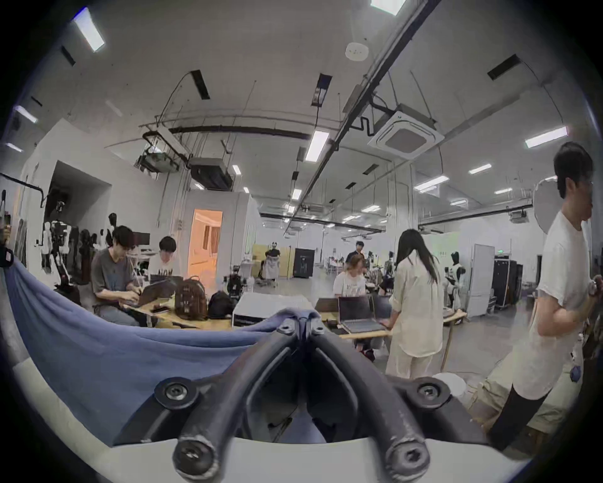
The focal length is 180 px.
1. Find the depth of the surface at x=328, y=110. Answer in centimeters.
~344 cm.
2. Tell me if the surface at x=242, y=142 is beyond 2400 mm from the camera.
Yep.
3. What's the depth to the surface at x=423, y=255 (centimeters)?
~100 cm.
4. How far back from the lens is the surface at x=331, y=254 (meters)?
~7.91 m.
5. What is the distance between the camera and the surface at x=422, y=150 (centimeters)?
~247 cm.
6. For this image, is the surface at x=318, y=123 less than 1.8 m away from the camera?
Nope.
